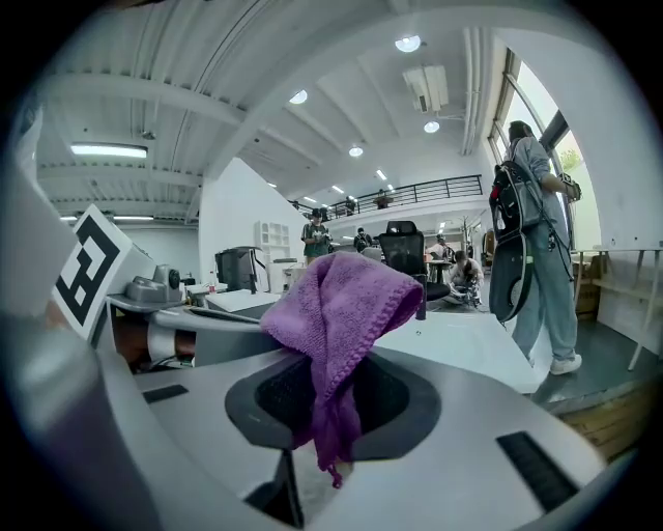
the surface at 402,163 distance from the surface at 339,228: 3.60 m
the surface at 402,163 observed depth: 4.79 m
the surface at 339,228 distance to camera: 6.69 m
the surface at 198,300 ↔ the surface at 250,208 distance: 2.55 m
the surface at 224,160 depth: 1.87 m
